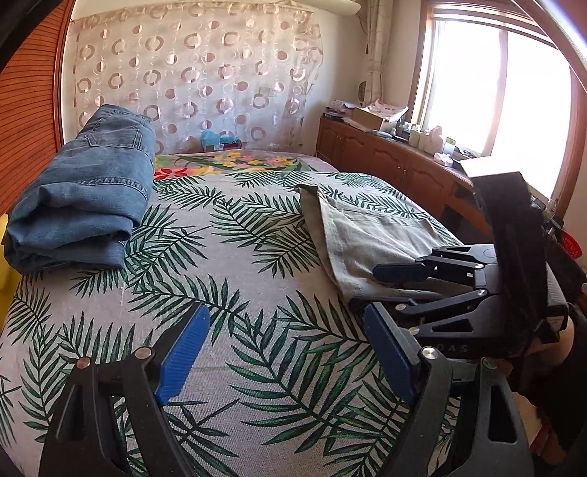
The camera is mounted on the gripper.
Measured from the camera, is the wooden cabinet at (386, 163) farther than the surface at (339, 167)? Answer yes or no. No
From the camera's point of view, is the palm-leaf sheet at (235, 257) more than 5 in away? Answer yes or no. Yes
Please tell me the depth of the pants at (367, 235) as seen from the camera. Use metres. 0.269 m
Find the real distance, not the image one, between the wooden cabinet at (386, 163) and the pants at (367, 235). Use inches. 59.3 in
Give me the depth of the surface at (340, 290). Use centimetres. 21.8 cm
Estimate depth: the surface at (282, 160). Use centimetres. 132.3 cm
